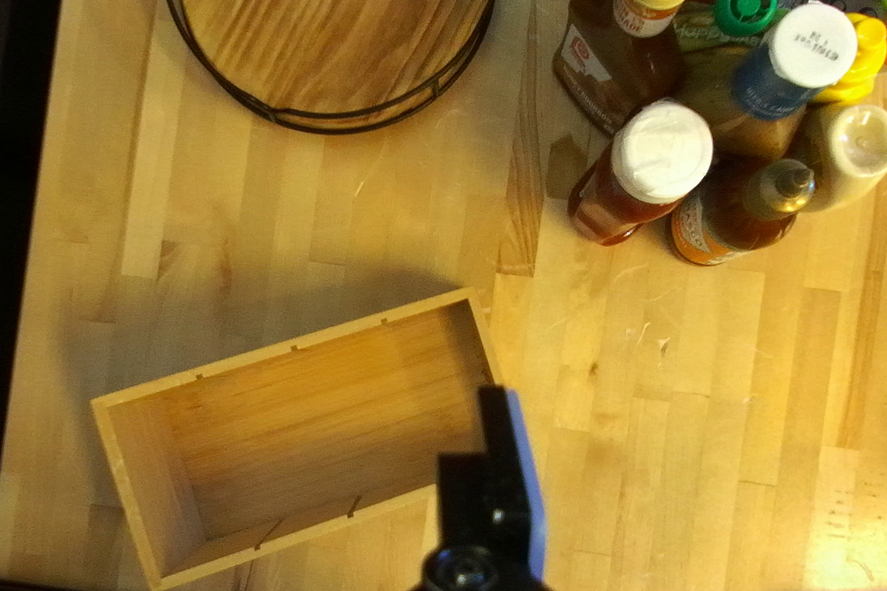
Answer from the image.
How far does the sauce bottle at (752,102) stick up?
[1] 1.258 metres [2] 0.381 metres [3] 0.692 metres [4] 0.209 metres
4
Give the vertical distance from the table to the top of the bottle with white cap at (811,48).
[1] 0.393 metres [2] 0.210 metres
2
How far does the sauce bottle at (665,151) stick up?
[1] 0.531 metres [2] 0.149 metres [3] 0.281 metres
2
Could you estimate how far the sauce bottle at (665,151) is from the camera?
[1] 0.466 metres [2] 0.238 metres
1
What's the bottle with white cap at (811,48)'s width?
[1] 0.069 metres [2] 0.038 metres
2
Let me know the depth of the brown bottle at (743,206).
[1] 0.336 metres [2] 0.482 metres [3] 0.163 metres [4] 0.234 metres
2
